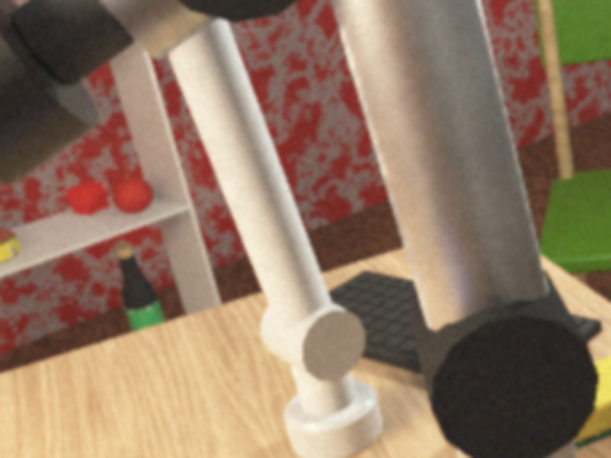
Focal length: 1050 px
Pixel [246, 310] appears at a camera distance of 45 inches.
Pixel [337, 431] and pixel [383, 374] differ in depth, and the closer of them is pixel [337, 431].
Along the camera's viewing axis, pixel [609, 376] is 31 inches out.
Pixel [252, 179] has a depth from the camera of 30 inches.
